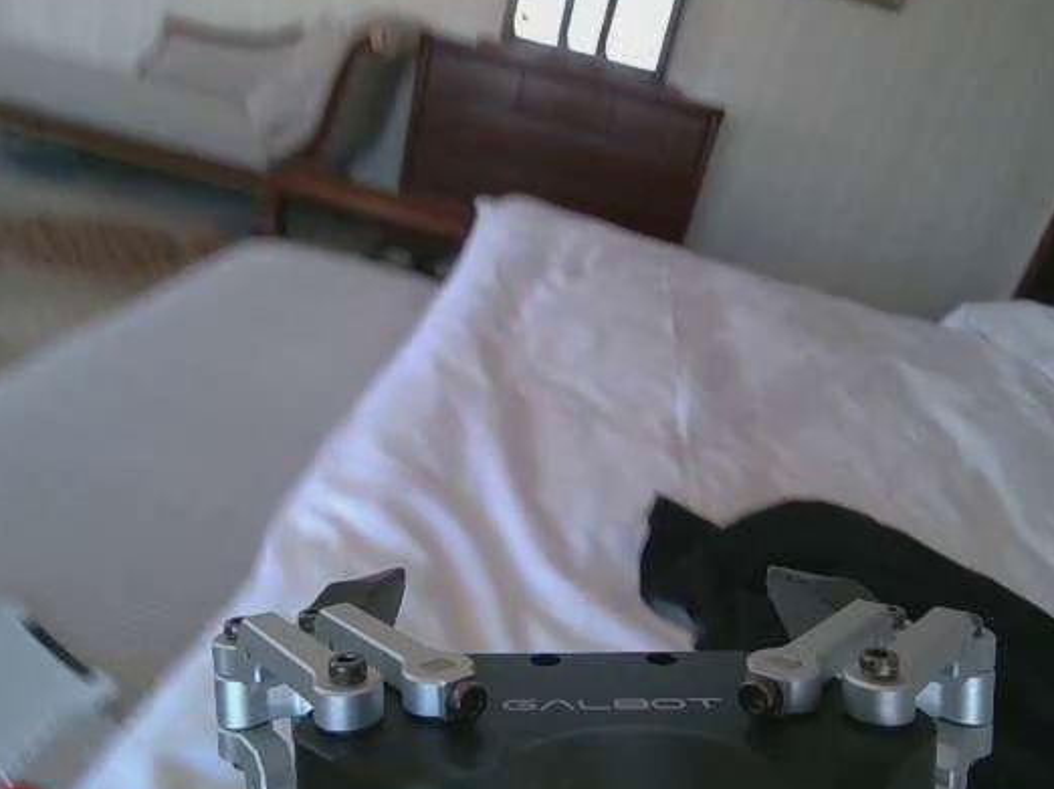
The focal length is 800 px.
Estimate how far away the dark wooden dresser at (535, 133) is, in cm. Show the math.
Actual span ≈ 113.4 cm
Edge pixels: (415, 112), (707, 165)
Apparent span = √((707 − 415)² + (165 − 112)²) = 297 px
Distance = focal length × actual span / apparent span = 800 × 113.4 / 297 = 305.5 cm
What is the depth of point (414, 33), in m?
2.91
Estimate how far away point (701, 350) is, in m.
1.08
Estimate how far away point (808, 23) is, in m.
3.23
